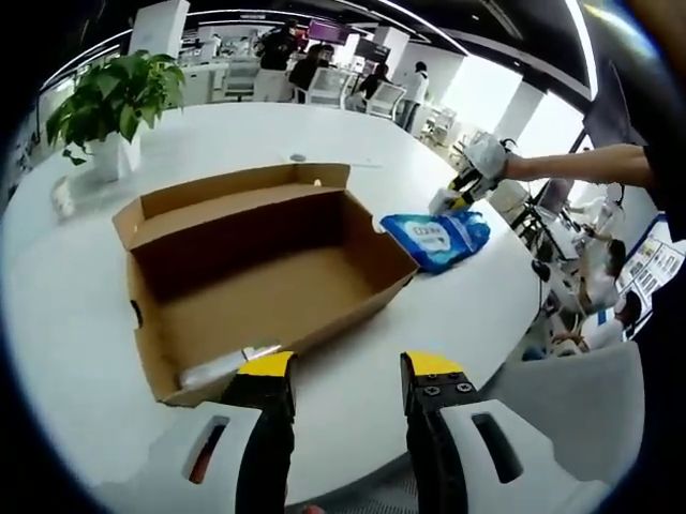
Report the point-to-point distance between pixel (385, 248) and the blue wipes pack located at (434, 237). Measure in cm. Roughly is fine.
approx. 17 centimetres

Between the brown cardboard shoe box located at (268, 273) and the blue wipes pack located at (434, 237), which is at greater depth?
the blue wipes pack

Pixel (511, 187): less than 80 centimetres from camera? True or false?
false

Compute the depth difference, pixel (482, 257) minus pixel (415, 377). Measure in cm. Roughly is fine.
approx. 40 centimetres

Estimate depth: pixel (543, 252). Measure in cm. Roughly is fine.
approx. 144 centimetres

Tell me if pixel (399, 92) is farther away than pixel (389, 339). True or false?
true

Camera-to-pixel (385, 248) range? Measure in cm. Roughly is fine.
approx. 29 centimetres

